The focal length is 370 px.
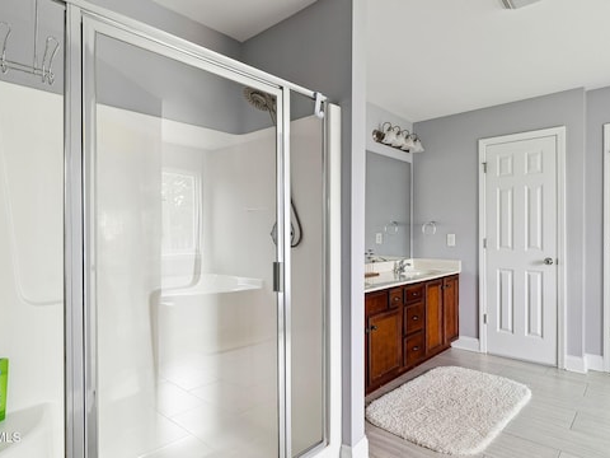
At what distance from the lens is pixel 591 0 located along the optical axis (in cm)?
194

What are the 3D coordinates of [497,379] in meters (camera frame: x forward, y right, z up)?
(2.93, 1.58, -1.23)

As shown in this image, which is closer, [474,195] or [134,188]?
[134,188]

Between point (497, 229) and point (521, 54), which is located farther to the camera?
point (497, 229)

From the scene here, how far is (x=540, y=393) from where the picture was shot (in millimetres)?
2704

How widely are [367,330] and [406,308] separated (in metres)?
0.56

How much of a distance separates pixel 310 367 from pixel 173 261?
89cm

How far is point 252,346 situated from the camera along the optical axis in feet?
6.65

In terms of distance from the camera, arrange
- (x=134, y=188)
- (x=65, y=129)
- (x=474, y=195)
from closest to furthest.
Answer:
(x=65, y=129) → (x=134, y=188) → (x=474, y=195)

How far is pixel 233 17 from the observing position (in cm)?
227

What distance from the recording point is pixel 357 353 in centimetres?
197

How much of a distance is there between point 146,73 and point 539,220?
3431mm

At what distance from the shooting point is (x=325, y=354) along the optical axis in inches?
75.2

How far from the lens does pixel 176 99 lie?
180 cm

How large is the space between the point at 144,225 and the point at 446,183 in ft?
10.6

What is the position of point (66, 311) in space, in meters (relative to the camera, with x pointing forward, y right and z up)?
(1.19, -0.73, -0.25)

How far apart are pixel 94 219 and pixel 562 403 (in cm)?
311

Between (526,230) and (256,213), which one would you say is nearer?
(256,213)

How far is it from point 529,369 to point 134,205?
3441 millimetres

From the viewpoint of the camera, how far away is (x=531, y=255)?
11.2ft

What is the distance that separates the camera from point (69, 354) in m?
1.18

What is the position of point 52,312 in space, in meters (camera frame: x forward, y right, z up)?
(1.44, -0.93, -0.31)

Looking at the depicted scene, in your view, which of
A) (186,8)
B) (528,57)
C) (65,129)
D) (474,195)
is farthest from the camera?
(474,195)
